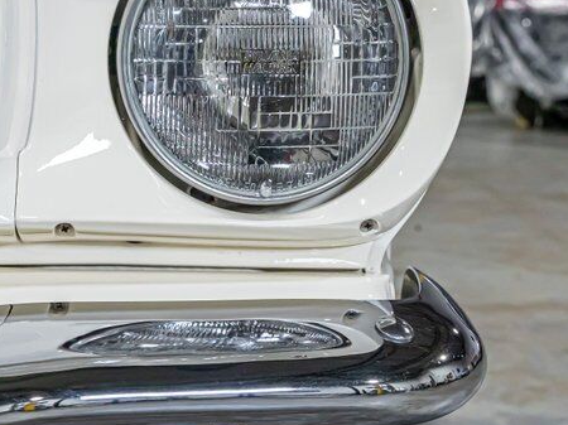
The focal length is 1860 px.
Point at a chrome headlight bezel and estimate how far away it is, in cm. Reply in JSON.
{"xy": [134, 13], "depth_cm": 109.6}
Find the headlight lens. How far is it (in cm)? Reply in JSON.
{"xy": [263, 57], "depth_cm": 110.4}
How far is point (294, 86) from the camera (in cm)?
110.7
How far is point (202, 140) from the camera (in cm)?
110.3
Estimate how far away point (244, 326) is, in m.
1.05
